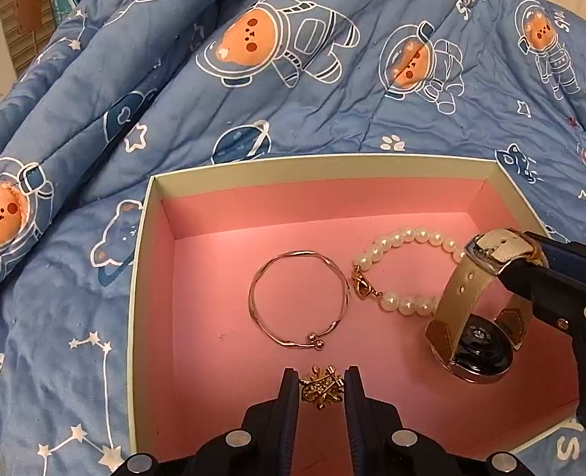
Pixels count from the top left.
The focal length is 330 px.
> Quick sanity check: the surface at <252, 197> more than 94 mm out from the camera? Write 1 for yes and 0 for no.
1
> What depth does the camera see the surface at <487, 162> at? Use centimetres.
Its depth is about 17.1 cm.
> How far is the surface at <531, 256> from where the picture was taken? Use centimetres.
The surface at <531, 256> sits about 9.7 cm away.
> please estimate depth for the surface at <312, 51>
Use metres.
Maybe 0.211 m.
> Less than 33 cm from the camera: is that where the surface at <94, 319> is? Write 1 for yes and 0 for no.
1
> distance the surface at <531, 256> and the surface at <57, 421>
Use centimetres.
My estimate is 21.7 cm.
